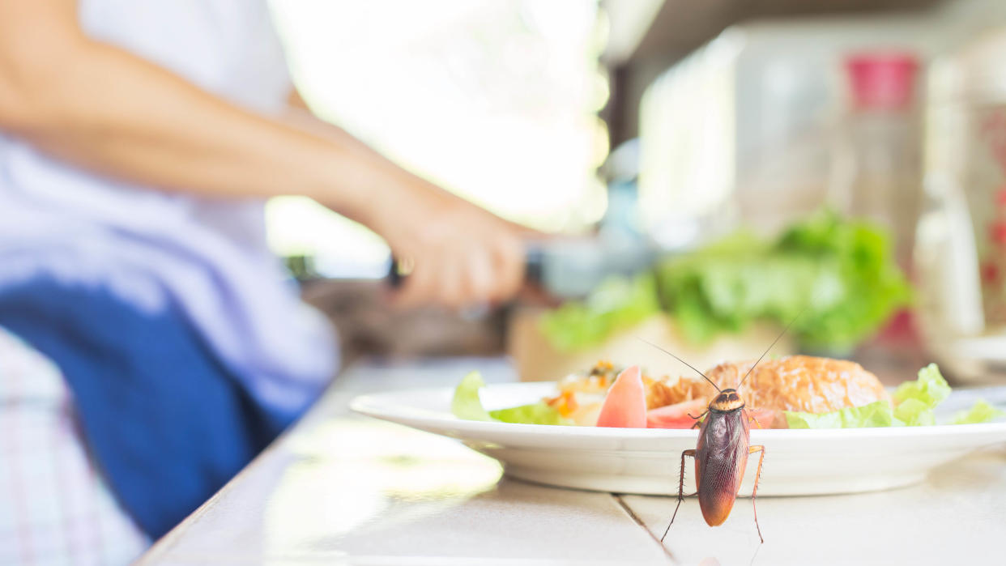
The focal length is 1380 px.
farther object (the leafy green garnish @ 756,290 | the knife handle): The knife handle.
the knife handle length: 13.5 cm.
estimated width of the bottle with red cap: 6.2 cm.
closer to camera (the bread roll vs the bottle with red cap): The bread roll.
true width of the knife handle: 2.5 cm.
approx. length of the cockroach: 7.1 cm.
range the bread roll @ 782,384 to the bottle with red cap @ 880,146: 56.8 cm.
